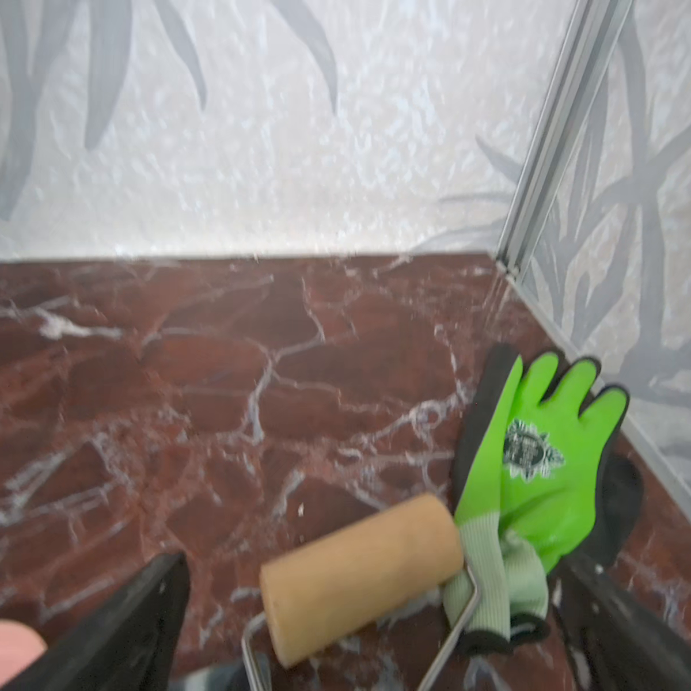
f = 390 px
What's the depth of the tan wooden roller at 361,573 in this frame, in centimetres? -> Maybe 17.8 cm.
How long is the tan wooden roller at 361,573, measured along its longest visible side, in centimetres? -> It's 9.5 cm long.
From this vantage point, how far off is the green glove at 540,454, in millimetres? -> 256 mm, roughly.
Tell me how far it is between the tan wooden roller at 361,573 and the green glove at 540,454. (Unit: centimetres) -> About 14.4 cm, straight-line.
